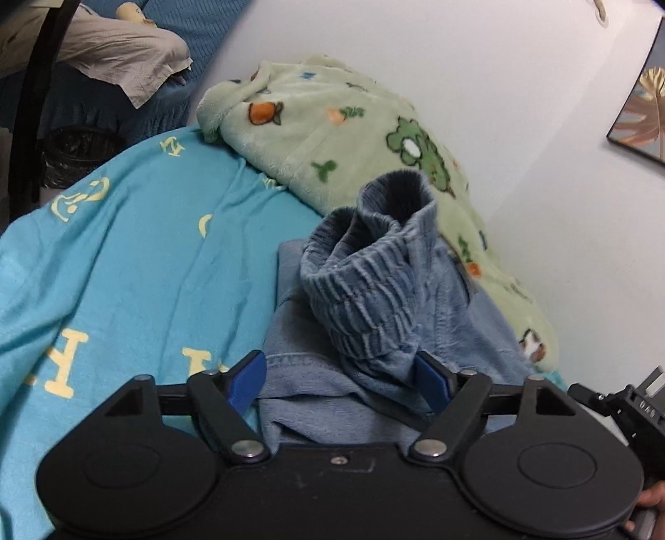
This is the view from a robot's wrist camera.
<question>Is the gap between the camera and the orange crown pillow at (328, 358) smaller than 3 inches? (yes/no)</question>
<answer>not found</answer>
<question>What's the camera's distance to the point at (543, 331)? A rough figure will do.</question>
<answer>approximately 22 inches</answer>
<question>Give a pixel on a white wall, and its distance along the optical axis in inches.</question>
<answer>(519, 83), 33 inches</answer>
